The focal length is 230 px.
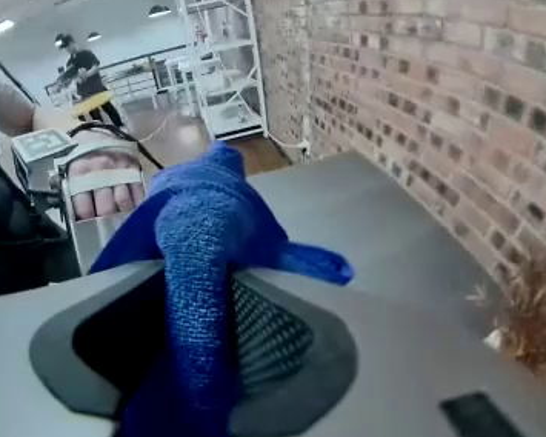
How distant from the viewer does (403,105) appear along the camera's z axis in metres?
0.730

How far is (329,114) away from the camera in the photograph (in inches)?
47.34

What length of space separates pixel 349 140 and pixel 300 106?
0.573 m

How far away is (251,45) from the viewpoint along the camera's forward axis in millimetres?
1817

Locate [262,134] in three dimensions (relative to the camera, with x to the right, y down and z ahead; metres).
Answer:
(-0.089, -0.924, 2.520)

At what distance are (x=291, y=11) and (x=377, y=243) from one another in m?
1.353

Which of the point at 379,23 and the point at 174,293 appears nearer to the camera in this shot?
the point at 174,293

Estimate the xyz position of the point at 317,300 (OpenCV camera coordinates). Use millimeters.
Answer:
(15, 27, 82)

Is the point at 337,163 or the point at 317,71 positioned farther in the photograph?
the point at 317,71

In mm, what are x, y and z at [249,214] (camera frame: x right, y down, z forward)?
(-11, -2, 118)

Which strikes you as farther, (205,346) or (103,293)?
(205,346)

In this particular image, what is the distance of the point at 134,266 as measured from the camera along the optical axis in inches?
3.51

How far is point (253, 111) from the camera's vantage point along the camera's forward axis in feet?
8.442

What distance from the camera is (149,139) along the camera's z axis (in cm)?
268.5

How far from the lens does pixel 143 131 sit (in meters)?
2.868

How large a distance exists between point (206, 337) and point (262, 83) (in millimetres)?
2410

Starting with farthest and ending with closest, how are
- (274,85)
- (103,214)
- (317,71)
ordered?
(274,85), (317,71), (103,214)

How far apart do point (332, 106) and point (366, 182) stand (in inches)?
24.01

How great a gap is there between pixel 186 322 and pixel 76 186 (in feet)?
0.562

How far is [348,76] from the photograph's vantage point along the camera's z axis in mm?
927

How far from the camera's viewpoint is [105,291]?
6.7 centimetres

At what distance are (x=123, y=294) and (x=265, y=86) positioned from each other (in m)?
2.403

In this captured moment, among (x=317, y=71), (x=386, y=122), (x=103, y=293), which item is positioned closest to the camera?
(x=103, y=293)
